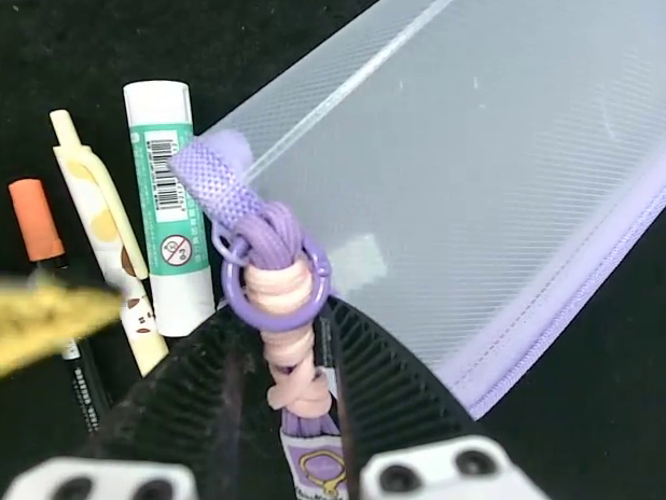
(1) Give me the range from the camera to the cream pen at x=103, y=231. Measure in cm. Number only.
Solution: 16.2
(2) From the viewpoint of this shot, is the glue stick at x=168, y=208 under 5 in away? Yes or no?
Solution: No.
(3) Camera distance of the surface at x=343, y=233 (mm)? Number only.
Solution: 165
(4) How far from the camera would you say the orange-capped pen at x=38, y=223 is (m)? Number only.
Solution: 0.159
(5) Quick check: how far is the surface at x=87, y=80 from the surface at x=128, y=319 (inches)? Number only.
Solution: 3.2
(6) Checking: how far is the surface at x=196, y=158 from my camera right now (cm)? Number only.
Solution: 9.9
